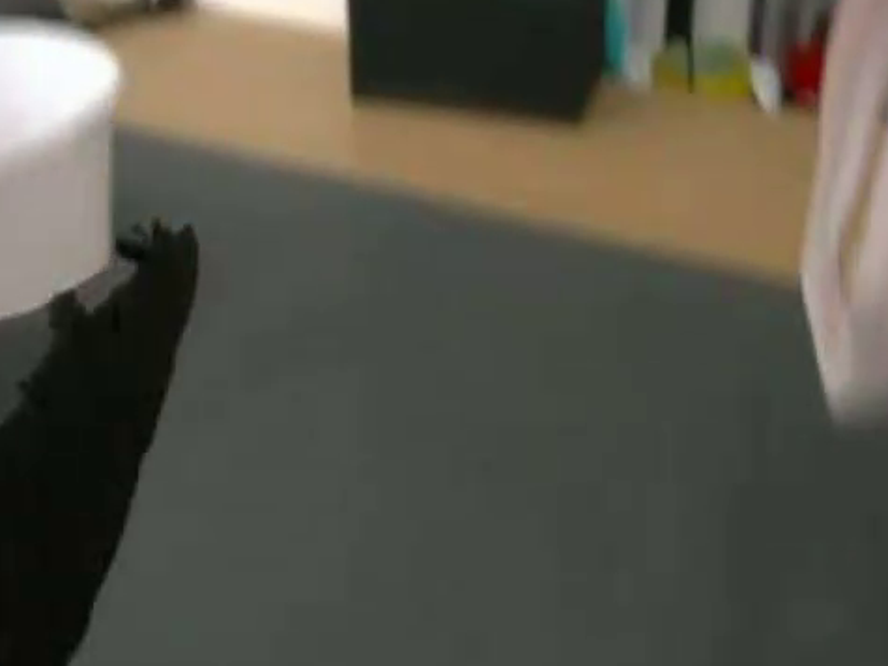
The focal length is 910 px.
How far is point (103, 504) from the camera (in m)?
0.105
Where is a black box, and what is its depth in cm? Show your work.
Location: (462, 17)
Edges: (348, 6), (605, 34)
Size in pixels = sqrt((605 - 348)^2 + (34 - 6)^2) = 259 px
Real size ≈ 21.6 cm
Depth = focal length * real size / size in pixels = 910 * 21.6 / 259 = 75.9 cm
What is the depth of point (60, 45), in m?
0.573
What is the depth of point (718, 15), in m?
1.973
